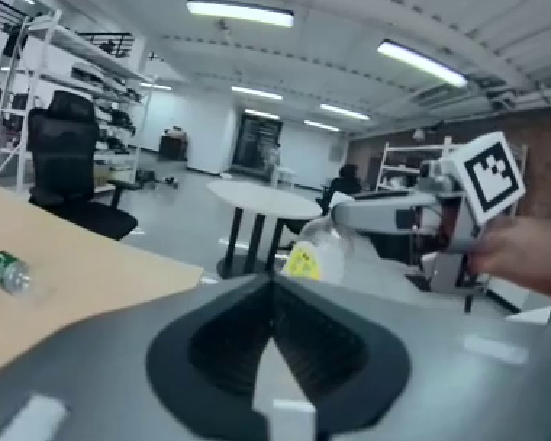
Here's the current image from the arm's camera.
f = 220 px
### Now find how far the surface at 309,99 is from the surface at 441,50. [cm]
306.7 cm.

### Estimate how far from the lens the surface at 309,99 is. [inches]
174.1 in.

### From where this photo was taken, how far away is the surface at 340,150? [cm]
522.7 cm.

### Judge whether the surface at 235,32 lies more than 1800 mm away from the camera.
Yes.

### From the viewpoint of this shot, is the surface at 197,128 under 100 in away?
No.

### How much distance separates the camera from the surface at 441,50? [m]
1.738 m.

